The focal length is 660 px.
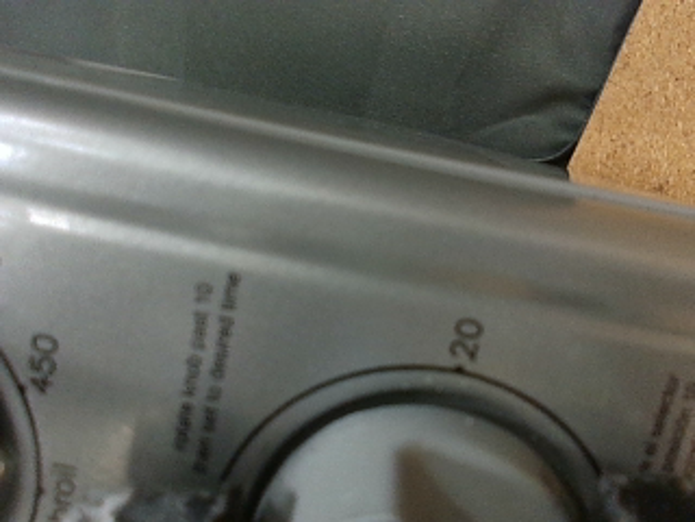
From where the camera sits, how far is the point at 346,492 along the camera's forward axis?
0.059 meters

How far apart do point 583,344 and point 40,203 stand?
5.4cm

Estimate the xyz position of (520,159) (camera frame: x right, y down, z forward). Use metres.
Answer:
(0.082, -0.051, 0.338)

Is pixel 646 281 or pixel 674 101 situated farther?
pixel 674 101

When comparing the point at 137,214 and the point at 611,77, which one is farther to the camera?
the point at 611,77

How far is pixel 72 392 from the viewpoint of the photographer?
0.220ft

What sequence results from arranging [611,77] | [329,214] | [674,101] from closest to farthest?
1. [329,214]
2. [674,101]
3. [611,77]

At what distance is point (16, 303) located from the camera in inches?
2.57

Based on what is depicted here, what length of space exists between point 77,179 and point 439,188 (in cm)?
3.4

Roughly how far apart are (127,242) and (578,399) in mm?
47

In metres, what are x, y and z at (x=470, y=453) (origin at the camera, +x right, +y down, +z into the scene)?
(0.010, 0.018, 0.062)

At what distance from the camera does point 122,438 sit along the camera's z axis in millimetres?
68

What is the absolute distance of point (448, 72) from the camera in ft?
1.045

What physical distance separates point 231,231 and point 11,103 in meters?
0.025

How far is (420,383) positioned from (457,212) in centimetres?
1.7

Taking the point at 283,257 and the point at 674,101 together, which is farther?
the point at 674,101

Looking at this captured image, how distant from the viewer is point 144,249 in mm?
64

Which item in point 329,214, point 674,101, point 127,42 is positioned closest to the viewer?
point 329,214

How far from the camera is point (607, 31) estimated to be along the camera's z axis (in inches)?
11.83

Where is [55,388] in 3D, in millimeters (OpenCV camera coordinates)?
(-30, 13, 67)

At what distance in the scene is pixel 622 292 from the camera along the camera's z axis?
0.065 meters

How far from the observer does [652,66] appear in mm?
262
